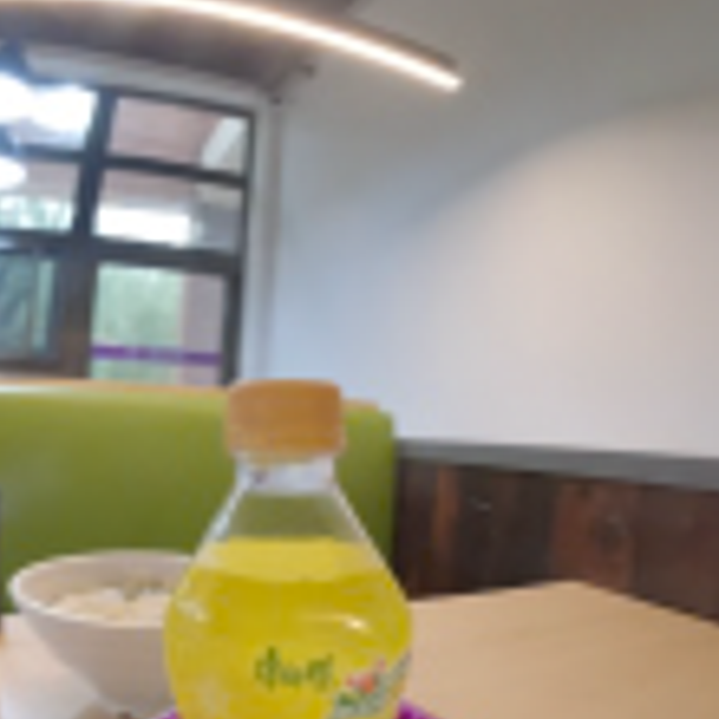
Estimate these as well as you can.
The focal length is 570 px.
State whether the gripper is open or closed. The gripper can't be seen in this photo, so it isn't possible to tell.
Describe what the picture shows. A clear bottle of yellow drink with an orange cap stands in front of a white bowl at a wooden table, with a green seat back, a window and a white wall behind.
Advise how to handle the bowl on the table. Keep it level to avoid spilling.
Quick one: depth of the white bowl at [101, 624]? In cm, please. approx. 27cm
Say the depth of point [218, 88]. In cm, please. approx. 316cm
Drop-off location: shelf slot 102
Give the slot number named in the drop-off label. Slot 102
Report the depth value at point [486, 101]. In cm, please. approx. 165cm
